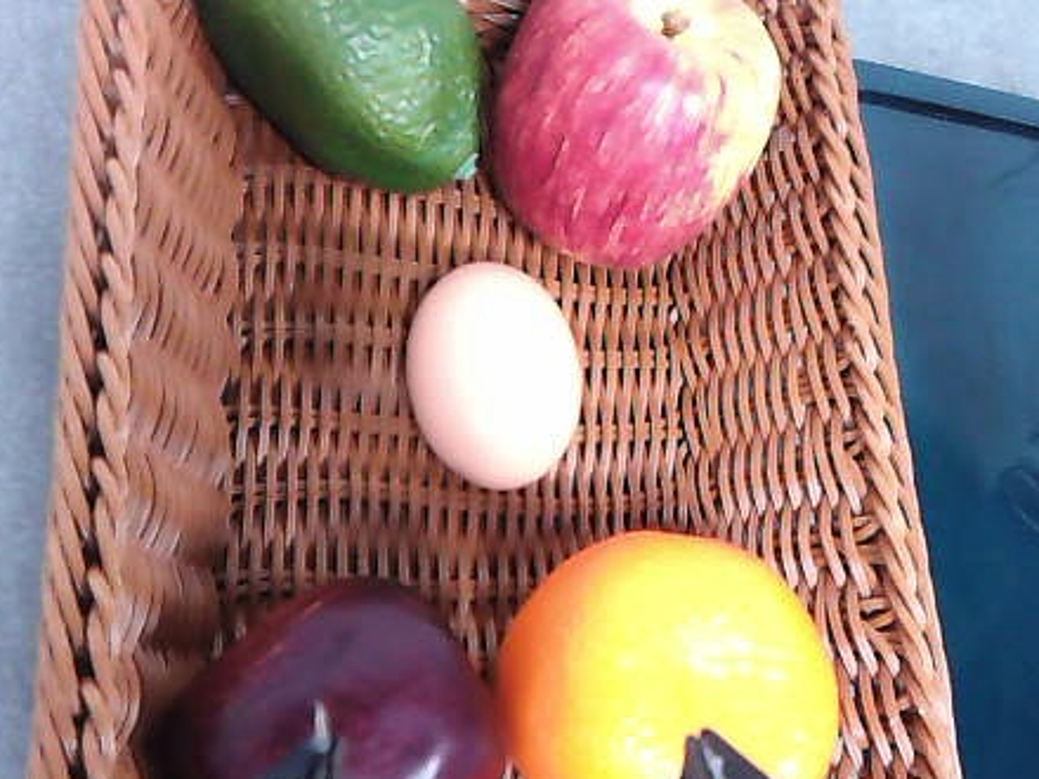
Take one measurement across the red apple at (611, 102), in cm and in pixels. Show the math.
True size ~ 6.6 cm
Endpoints: (510, 48), (743, 173)
Size in pixels = sqrt((743 - 510)**2 + (173 - 48)**2) = 264 px
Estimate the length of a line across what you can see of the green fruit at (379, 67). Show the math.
True size ~ 6.4 cm
Endpoints: (227, 67), (480, 67)
Size in pixels = 480 - 227 = 253 px
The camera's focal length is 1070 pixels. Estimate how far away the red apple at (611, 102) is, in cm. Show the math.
Depth = focal length * true size / size in pixels = 1070 * 6.6 / 264 = 26.8 cm
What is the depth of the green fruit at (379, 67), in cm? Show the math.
Depth = focal length * true size / size in pixels = 1070 * 6.4 / 253 = 27.1 cm
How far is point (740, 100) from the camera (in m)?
0.261
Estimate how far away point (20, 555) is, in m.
0.257
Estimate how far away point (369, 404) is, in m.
0.284
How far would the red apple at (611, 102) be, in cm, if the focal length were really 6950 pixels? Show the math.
Depth = focal length * true size / size in pixels = 6950 * 6.6 / 264 = 173.8 cm
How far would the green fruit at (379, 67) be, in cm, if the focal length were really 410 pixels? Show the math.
Depth = focal length * true size / size in pixels = 410 * 6.4 / 253 = 10.4 cm
